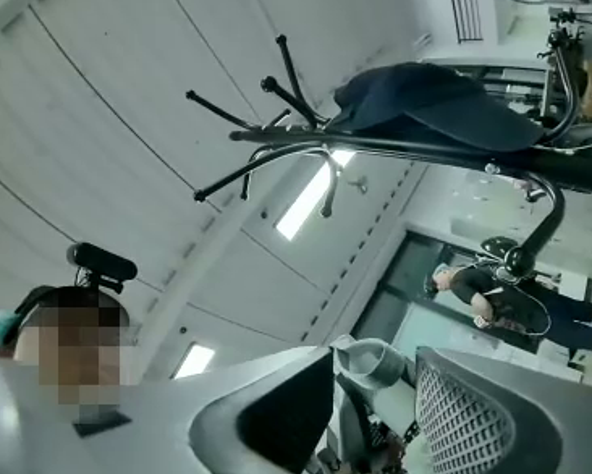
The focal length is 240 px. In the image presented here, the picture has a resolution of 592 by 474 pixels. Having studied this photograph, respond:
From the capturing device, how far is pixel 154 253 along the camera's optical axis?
166.7 cm

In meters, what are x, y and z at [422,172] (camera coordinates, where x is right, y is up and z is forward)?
(1.910, 1.019, 3.332)

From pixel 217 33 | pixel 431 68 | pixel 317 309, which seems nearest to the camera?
pixel 431 68

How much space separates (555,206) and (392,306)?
10.709ft

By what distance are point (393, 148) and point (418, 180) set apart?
355.8 centimetres

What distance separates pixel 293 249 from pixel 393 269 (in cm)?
163.3

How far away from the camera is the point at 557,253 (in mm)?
1609

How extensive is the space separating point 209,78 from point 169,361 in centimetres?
209.9

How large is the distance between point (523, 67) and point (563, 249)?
3912 mm

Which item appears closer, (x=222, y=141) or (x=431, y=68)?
(x=431, y=68)

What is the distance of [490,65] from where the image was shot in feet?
10.452

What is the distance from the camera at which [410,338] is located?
270.9 centimetres

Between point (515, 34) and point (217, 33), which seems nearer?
point (217, 33)

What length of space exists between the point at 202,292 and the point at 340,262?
1660 millimetres

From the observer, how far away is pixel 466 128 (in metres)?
0.169

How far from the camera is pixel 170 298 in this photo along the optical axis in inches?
67.19

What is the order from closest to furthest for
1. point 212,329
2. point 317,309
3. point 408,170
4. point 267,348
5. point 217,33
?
1. point 217,33
2. point 212,329
3. point 267,348
4. point 317,309
5. point 408,170

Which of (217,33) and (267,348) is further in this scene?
(267,348)

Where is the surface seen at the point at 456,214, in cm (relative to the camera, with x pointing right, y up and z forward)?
(178.9, 25.6, 234.0)

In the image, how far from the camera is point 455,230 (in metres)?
2.543

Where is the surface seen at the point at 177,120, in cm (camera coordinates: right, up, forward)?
(-78.6, 71.4, 149.2)

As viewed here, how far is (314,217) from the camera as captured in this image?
250.0 centimetres

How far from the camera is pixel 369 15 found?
201.0 cm
